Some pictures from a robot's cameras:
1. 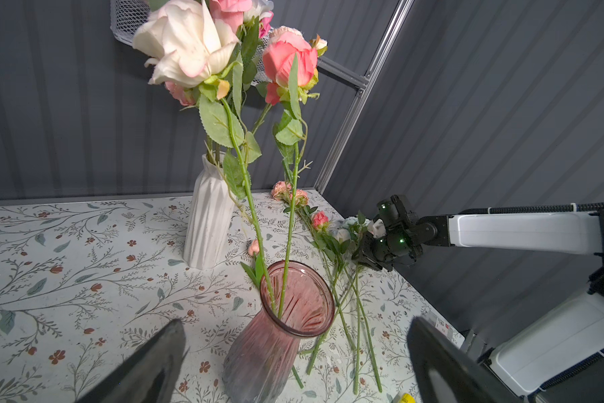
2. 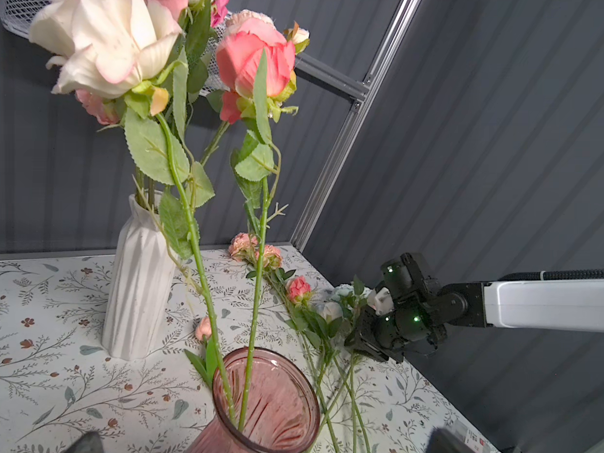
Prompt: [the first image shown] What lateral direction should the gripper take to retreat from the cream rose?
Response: Right.

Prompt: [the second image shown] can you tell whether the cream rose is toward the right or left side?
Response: Left.

